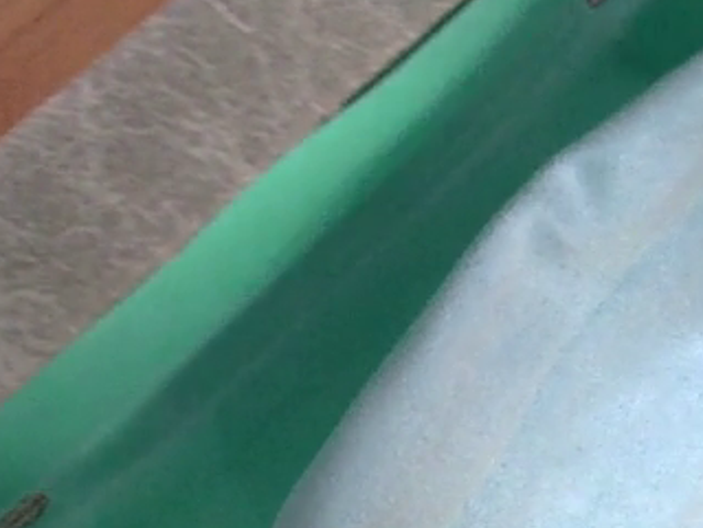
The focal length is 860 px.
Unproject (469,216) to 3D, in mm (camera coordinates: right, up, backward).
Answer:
(20, 8, -154)

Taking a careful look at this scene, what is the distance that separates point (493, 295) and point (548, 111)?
6.7cm

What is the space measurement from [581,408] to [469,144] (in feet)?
0.199

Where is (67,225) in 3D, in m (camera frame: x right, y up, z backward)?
(-0.023, 0.003, -0.068)

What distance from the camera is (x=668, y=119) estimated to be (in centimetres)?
11.0

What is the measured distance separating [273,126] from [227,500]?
0.279 feet

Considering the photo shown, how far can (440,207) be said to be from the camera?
15.4 cm

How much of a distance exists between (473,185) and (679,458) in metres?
0.062

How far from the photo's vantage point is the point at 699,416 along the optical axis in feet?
0.364

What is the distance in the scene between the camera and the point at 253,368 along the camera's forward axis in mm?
145

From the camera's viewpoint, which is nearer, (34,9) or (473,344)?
(473,344)

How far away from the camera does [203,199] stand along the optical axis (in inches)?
2.77

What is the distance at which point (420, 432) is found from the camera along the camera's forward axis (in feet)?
0.317

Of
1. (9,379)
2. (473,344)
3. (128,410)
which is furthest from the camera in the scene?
(128,410)

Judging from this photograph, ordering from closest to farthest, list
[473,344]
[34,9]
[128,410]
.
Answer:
[473,344] < [128,410] < [34,9]

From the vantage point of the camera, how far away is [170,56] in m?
0.072

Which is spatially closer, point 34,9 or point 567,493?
point 567,493

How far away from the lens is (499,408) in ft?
0.337

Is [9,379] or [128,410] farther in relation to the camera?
[128,410]

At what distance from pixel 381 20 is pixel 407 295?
0.259 ft

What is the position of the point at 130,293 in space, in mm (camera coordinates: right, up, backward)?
(-18, -2, -68)

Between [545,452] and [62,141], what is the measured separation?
0.225 ft

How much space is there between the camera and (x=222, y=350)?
0.141 m
